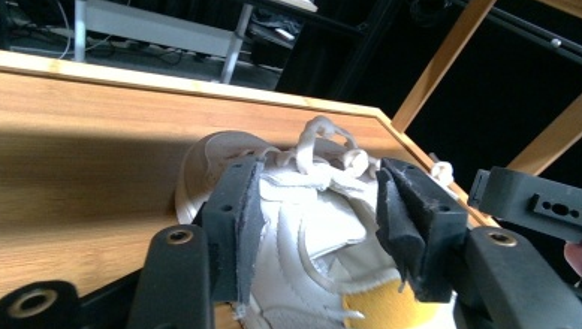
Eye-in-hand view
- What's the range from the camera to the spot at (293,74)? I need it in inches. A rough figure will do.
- 64 in.
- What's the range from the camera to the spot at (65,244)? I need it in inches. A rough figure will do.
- 6 in.
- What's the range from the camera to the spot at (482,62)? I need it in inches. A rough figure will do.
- 42 in.
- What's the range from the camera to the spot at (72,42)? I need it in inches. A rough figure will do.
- 69 in.
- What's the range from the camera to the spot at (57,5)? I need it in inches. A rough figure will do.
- 64 in.
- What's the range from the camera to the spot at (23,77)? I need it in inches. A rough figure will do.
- 8 in.
